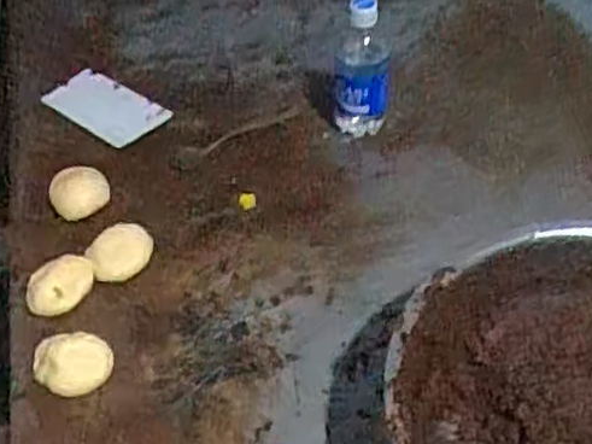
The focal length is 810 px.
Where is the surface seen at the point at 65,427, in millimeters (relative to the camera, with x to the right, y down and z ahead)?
(-203, 181, 718)

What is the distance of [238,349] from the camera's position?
75.5 cm

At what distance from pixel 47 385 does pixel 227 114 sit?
478 millimetres

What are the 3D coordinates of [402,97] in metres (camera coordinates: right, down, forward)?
(0.119, -0.140, 0.904)

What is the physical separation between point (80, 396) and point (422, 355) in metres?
0.305

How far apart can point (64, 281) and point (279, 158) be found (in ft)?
1.077

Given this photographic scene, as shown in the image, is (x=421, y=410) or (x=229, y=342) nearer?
(x=421, y=410)

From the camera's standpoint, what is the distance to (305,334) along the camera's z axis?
2.497 ft

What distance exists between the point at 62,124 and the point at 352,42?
16.11 inches

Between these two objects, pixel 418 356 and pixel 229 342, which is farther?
pixel 229 342

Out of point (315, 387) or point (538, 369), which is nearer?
point (538, 369)

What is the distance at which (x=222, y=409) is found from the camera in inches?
28.57

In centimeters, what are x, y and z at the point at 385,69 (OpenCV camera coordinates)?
(9.5, -16.2, 85.5)

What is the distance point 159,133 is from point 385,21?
0.330m

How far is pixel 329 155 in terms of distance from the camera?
992mm

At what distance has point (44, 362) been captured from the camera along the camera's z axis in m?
0.737

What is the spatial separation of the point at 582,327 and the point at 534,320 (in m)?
0.040

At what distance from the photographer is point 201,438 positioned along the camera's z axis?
0.707m

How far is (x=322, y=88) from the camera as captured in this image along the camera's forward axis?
918 mm

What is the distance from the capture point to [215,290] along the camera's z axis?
0.794 metres

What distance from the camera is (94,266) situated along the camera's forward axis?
79.5cm
